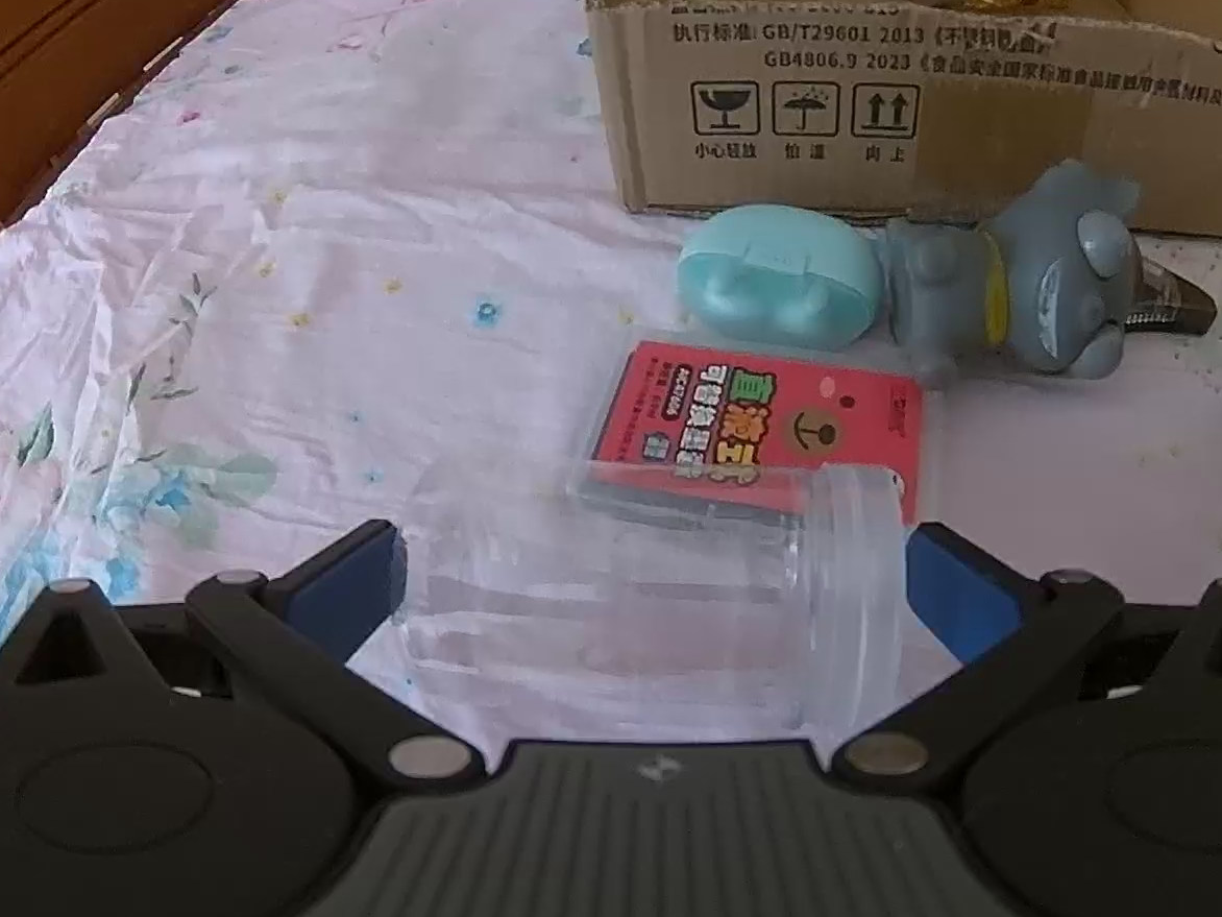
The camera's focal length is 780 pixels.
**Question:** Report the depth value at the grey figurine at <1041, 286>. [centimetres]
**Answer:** 17.0 cm

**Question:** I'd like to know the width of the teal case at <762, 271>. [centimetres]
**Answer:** 5.7 cm

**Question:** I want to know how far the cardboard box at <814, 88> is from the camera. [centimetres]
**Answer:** 21.5 cm

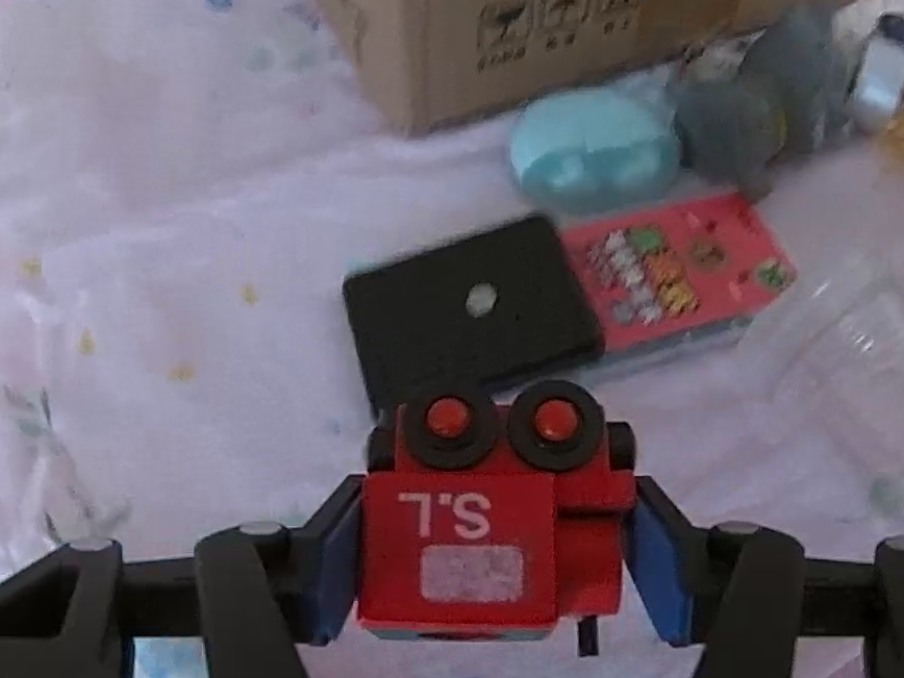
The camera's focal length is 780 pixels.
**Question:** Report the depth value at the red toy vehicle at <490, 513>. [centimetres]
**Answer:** 13.1 cm

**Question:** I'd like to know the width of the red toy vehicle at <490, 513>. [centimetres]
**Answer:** 4.7 cm

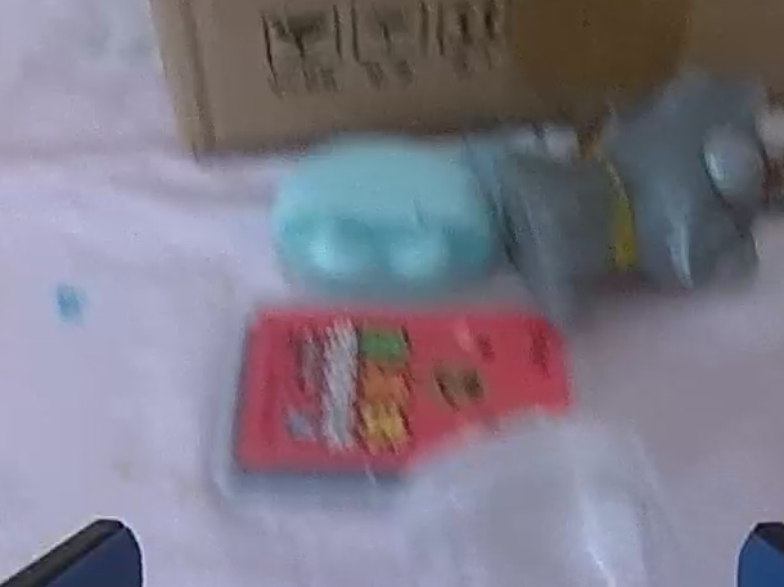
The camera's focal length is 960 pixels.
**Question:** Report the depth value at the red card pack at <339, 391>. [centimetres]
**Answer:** 22.3 cm

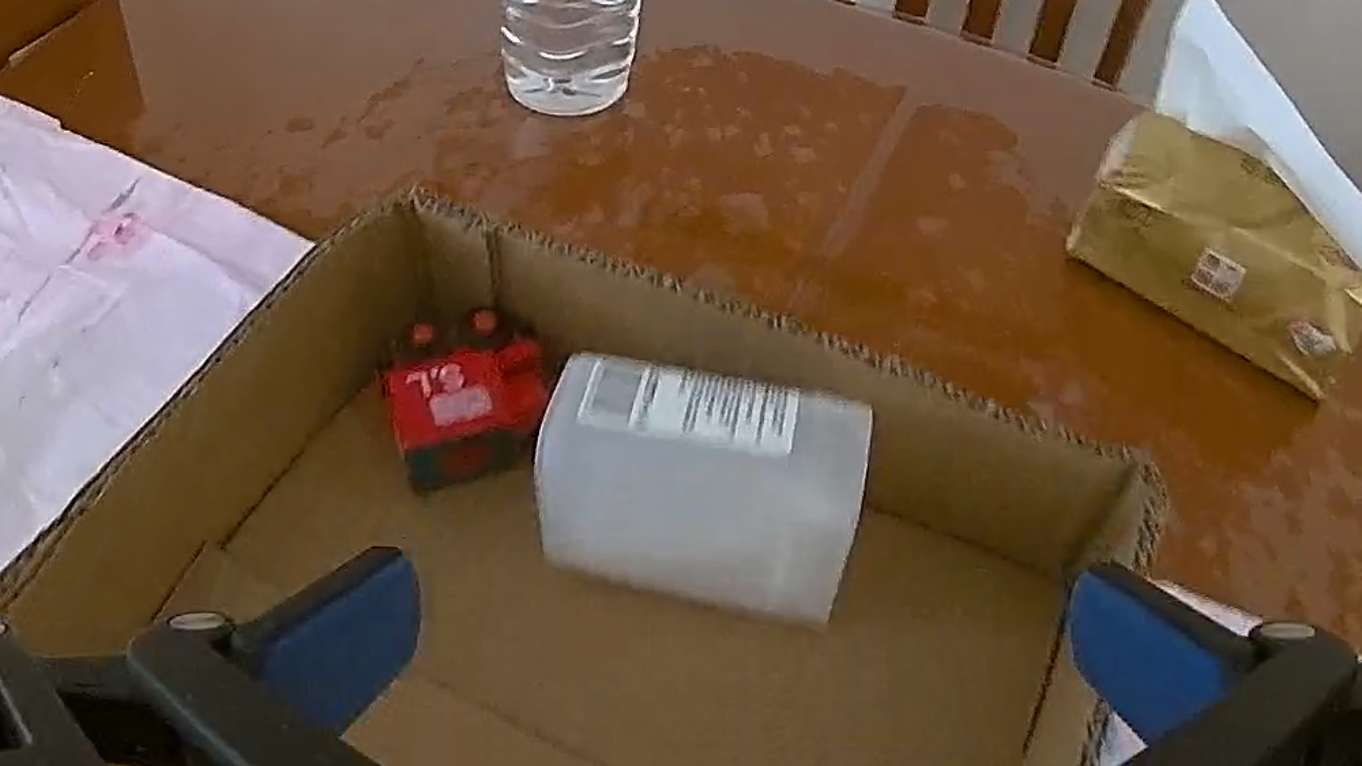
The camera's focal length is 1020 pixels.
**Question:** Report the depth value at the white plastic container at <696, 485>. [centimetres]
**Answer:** 25.1 cm

